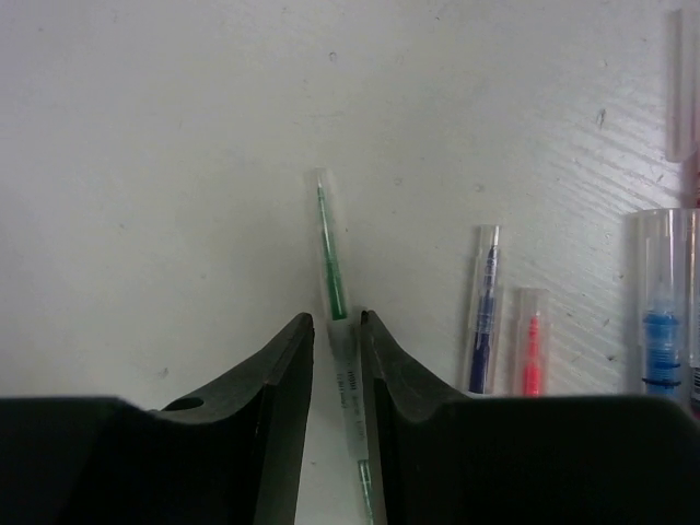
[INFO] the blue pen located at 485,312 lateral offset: 0.048 m right
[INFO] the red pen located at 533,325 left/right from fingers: 0.062 m right
